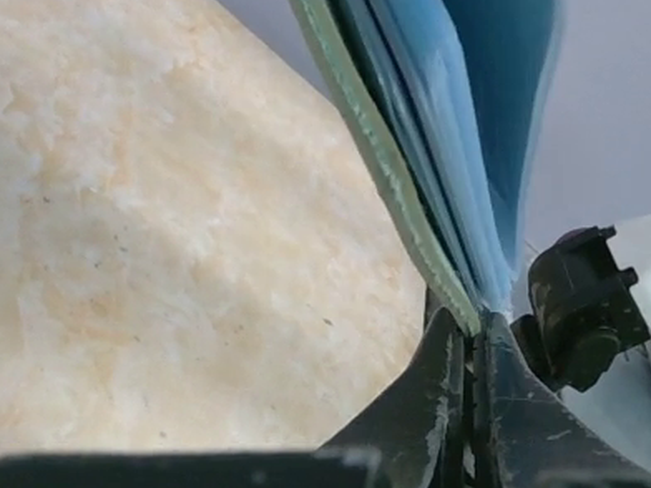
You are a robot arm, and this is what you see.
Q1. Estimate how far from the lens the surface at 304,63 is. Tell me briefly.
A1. Roughly 72 centimeters.

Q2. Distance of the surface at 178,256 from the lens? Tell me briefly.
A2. The depth is 43 centimeters.

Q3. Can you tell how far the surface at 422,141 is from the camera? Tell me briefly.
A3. It's 10 centimeters away.

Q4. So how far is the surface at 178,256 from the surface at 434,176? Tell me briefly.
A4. roughly 34 centimeters

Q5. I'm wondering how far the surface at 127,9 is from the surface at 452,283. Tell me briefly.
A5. approx 50 centimeters

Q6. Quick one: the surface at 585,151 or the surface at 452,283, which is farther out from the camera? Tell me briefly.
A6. I'd go with the surface at 585,151.

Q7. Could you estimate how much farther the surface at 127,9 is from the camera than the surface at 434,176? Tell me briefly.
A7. Around 45 centimeters deeper.

